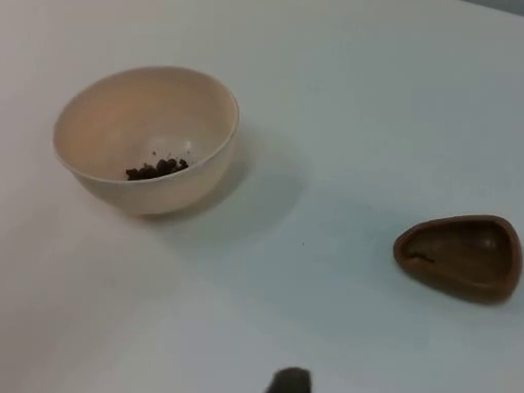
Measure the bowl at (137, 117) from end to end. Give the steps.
Real size ≈ 13.9 cm
Edges: (54, 141), (235, 141)
Size in the image = 235 - 54 = 181 px
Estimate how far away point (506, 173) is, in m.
0.55
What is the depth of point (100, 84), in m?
0.53
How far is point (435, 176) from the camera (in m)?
0.55
